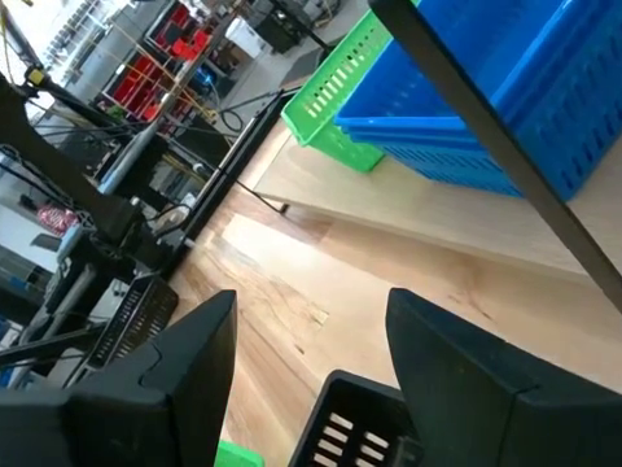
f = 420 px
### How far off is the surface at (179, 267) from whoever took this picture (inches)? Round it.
Roughly 29 in.

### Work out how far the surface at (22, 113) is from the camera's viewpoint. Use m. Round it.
That's 0.51 m.

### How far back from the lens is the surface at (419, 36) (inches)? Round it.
4 in or so.

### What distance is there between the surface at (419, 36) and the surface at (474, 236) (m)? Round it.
Straight line: 0.14 m.

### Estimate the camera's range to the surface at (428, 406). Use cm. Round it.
Somewhere near 8 cm.

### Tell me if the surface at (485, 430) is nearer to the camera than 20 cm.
yes

